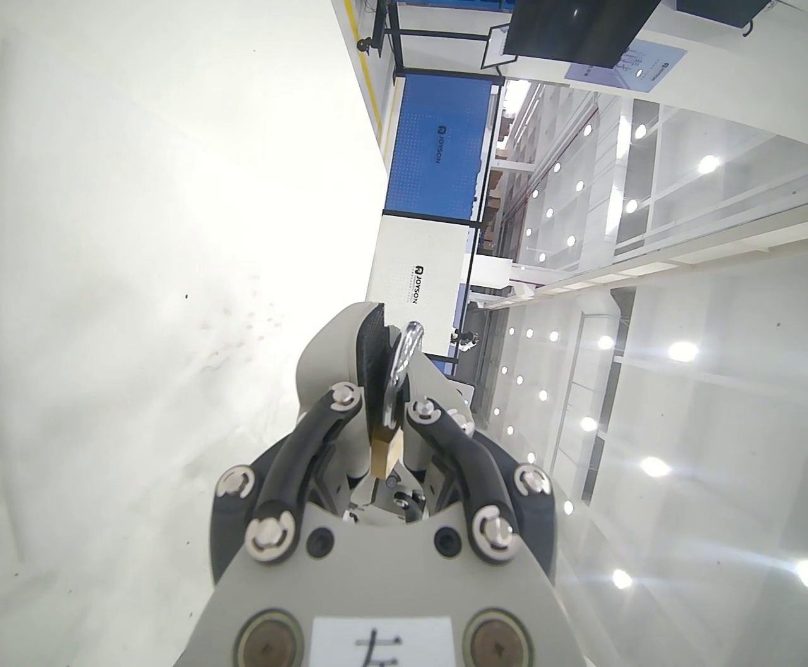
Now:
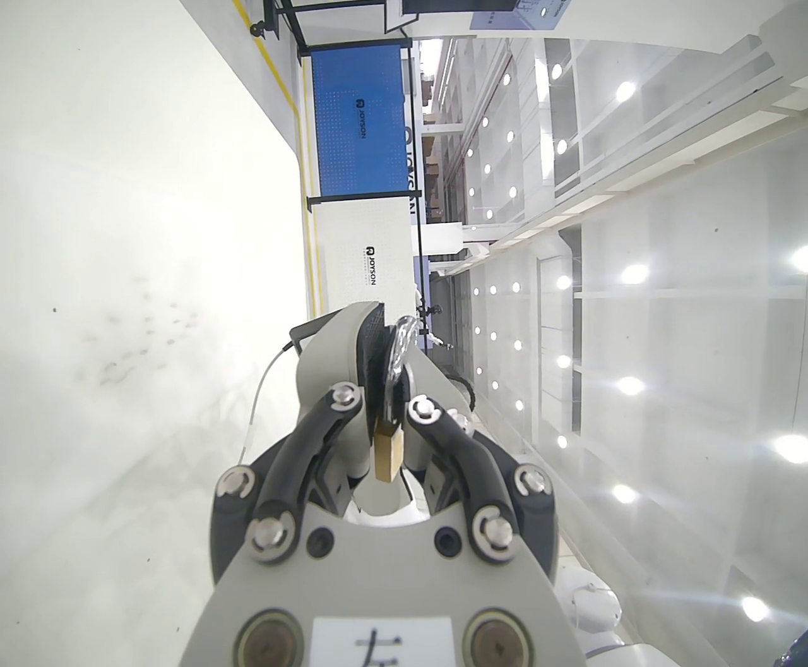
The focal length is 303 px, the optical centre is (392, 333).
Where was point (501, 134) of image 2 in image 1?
[571, 182]
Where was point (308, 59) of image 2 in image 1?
[402, 80]
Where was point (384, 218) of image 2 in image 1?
[438, 241]
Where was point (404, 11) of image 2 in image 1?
[504, 51]
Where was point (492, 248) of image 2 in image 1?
[538, 292]
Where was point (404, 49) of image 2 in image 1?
[495, 86]
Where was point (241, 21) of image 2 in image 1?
[352, 34]
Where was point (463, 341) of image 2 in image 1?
[487, 377]
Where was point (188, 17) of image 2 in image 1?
[341, 36]
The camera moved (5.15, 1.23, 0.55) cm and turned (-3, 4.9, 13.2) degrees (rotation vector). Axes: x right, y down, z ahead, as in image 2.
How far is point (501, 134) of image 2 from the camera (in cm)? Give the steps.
Same point in image 1: (571, 182)
Lens distortion: small
With the camera's turn undone = (571, 182) rotated by (3, -4.9, -13.2) degrees = (503, 134)
Parallax in x = 503 - 501 = 2 px, too small to triangulate
Estimated depth: about 535.7 cm
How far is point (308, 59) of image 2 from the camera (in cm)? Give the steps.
Same point in image 1: (402, 80)
Lens distortion: too large to triangulate
Estimated depth: about 278.8 cm
